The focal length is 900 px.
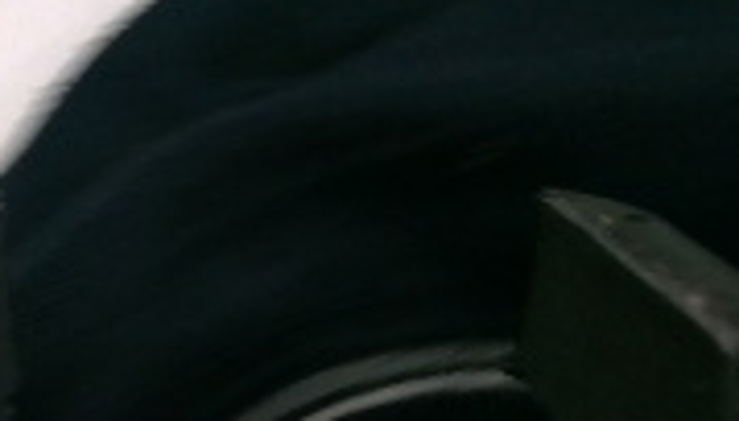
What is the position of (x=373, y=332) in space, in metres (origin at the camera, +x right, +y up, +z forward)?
(0.000, -0.022, 0.159)

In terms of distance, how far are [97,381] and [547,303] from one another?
69mm

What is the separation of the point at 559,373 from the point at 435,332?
0.053 meters

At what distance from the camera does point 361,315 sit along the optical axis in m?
0.157

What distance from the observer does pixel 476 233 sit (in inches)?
6.43

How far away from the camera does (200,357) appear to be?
141mm

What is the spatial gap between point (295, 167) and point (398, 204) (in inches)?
0.77

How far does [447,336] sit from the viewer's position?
0.163 metres

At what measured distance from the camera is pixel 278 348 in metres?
0.149

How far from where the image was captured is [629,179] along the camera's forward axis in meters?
0.170

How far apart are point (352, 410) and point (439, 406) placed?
1.7cm

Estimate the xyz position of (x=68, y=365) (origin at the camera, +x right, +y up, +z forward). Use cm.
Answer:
(-4.8, -2.4, 13.6)

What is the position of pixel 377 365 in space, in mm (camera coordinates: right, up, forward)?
(1, -28, 159)

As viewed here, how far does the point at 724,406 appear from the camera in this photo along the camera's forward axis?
0.083 meters

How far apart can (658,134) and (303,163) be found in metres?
0.063

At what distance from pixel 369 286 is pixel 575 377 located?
0.185 feet

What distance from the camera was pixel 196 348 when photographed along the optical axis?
0.141m

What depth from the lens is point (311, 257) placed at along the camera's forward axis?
154mm
